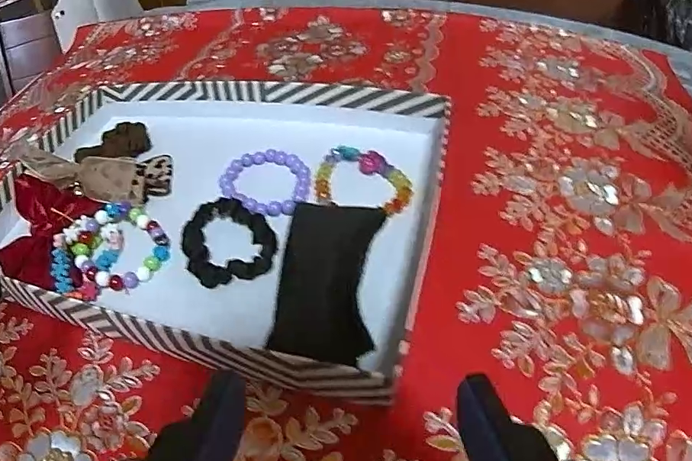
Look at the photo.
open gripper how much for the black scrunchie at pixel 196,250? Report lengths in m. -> 0.055
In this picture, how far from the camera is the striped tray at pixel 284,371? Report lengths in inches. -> 7.8
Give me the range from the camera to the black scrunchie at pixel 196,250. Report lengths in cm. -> 26.9
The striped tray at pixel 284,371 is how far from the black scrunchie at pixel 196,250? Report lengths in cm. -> 10.9
